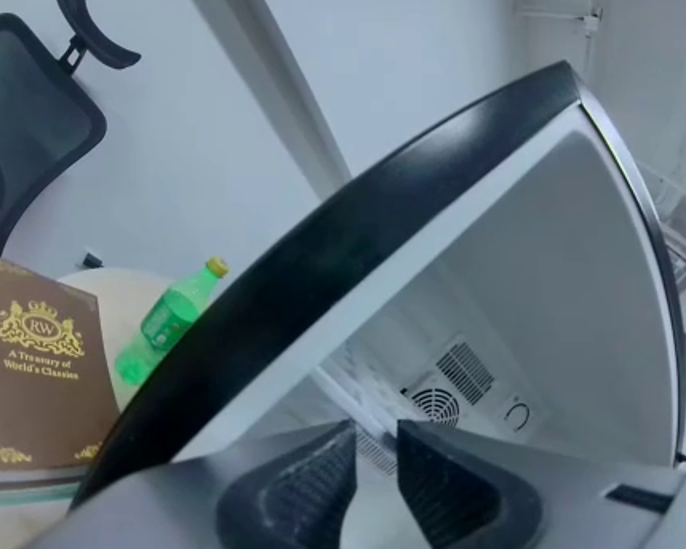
Point to a green bottle. Answer: (168, 319)
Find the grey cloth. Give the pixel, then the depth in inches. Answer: Not in frame.
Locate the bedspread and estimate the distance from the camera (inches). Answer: No bedspread in this image.
